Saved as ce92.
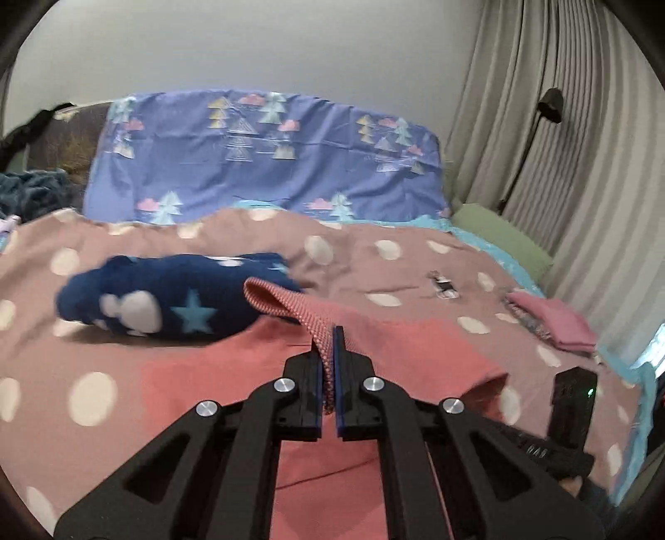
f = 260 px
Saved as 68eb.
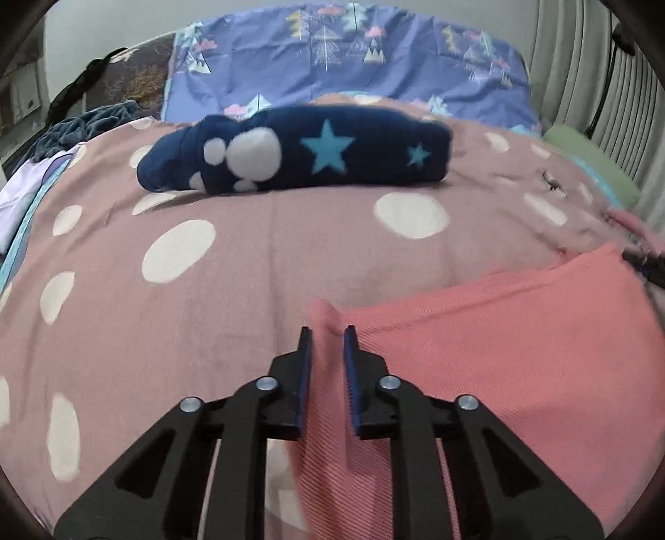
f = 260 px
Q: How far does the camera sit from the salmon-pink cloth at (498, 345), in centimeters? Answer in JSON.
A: {"value_cm": 13.1}
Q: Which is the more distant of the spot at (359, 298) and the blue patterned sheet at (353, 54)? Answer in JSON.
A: {"value": "blue patterned sheet at (353, 54)"}
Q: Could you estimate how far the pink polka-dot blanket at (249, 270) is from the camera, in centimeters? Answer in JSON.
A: {"value_cm": 17.3}
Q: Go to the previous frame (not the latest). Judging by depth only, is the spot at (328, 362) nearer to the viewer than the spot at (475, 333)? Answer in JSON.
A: {"value": true}
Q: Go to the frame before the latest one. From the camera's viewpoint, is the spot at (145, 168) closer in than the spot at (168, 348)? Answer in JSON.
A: {"value": false}
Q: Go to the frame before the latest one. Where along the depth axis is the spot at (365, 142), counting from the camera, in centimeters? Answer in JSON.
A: {"value_cm": 95.7}
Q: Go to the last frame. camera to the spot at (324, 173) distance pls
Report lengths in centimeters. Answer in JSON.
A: {"value_cm": 25.7}
